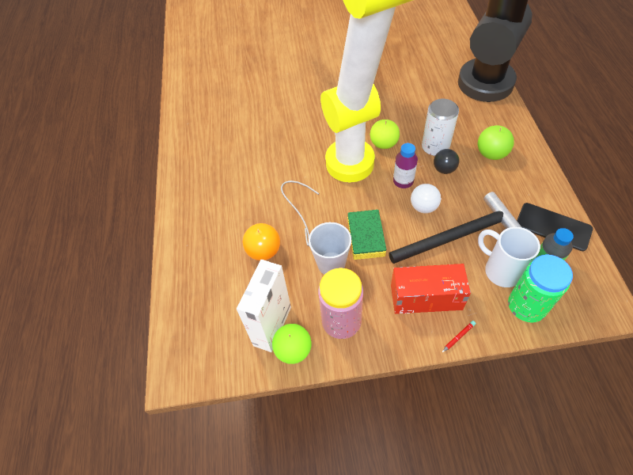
Q1. Could you check which is nearer to the camera, the jar at [341, 302] or the spot at pixel [342, 151]?
A1. The jar at [341, 302].

Q2. Judge whether the can at [439, 126] lies more than 140 cm away from the camera. Reply YES or NO.
A2. NO.

Q3. What is the depth value of the ball at [426, 198]?
A3. 100.6 cm.

